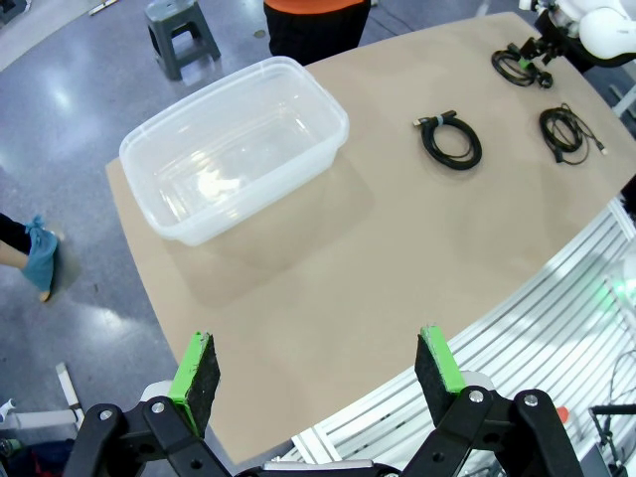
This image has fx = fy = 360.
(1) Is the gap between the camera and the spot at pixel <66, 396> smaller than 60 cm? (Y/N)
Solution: N
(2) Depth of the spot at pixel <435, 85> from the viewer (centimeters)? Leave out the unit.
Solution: 69.3
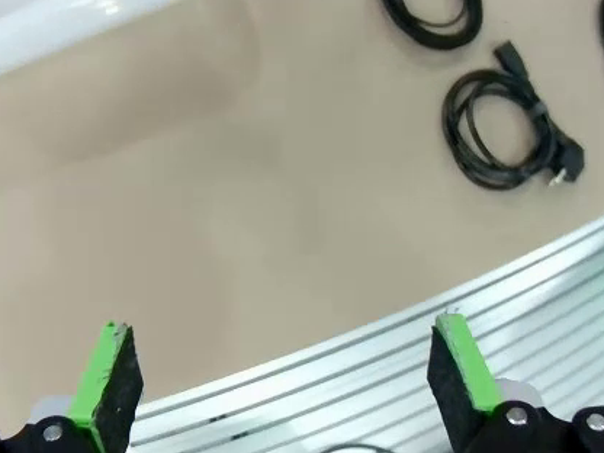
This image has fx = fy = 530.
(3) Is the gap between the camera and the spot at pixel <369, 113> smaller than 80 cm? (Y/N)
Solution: Y
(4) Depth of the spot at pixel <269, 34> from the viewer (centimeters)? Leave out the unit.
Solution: 48.5
